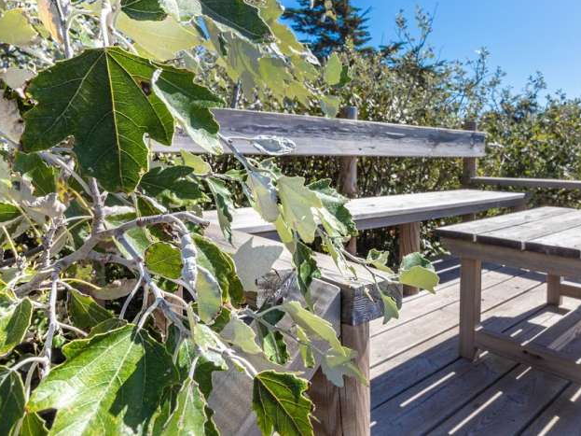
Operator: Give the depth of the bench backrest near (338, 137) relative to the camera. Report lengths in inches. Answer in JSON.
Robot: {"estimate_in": 72.5}
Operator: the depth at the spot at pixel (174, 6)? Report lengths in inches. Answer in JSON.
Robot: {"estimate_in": 16.7}
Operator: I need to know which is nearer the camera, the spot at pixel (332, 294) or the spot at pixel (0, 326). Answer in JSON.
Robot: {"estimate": "spot at pixel (0, 326)"}
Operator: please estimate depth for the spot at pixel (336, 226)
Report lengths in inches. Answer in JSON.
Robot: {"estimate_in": 20.0}
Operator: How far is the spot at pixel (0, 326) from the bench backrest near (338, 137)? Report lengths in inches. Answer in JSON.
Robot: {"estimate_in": 57.5}
